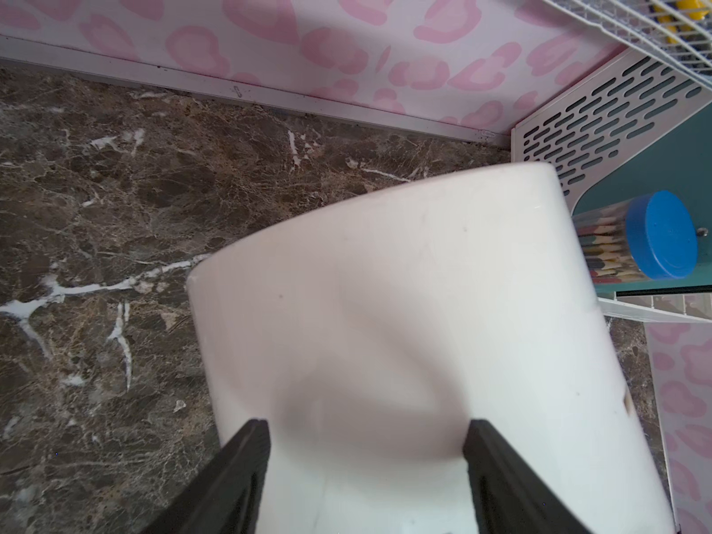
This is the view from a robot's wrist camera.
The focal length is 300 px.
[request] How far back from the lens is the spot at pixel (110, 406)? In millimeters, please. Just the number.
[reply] 261
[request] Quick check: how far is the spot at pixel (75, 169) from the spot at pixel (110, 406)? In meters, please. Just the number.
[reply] 0.196
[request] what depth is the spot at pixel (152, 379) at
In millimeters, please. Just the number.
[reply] 272
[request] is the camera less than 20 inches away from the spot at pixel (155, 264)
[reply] Yep
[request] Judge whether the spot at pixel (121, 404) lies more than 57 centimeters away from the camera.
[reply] Nope
